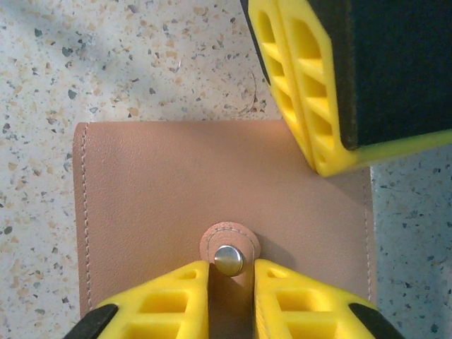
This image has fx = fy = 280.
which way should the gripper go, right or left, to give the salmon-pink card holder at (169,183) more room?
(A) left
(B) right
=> B
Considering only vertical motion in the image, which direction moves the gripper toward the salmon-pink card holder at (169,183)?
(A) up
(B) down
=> A
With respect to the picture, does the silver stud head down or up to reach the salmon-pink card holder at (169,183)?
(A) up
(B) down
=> A
